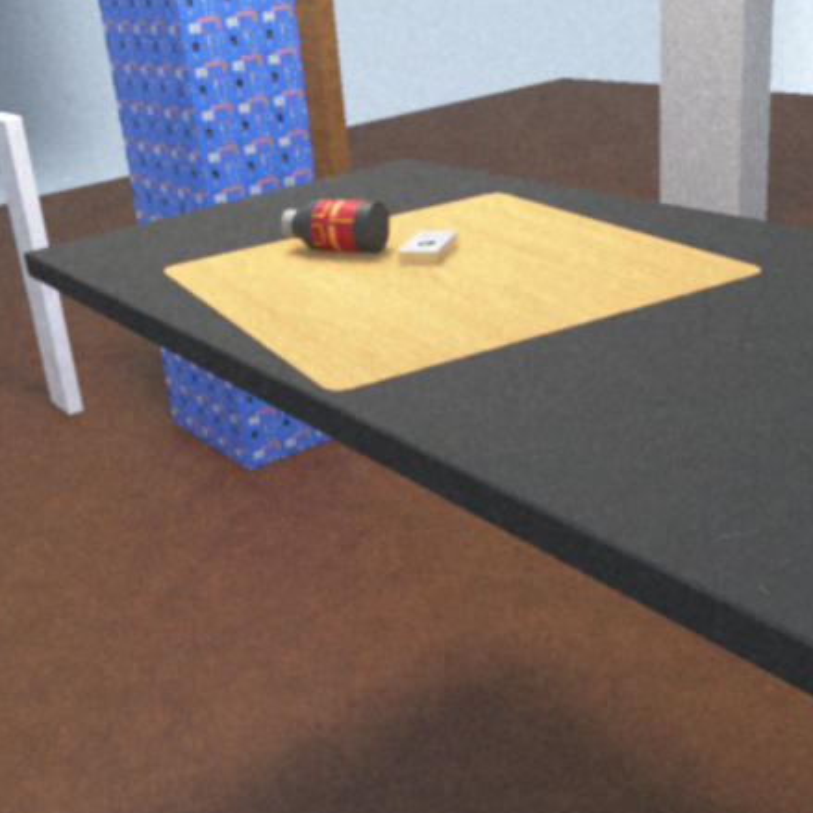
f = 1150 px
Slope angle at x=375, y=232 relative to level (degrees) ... 90 deg
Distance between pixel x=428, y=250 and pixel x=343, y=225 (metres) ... 0.10 m
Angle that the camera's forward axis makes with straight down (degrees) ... 67 deg
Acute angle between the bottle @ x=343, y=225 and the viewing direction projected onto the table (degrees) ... 60 deg
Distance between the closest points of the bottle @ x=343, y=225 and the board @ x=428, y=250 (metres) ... 0.03 m
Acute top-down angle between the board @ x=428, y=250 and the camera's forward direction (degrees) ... 21 deg
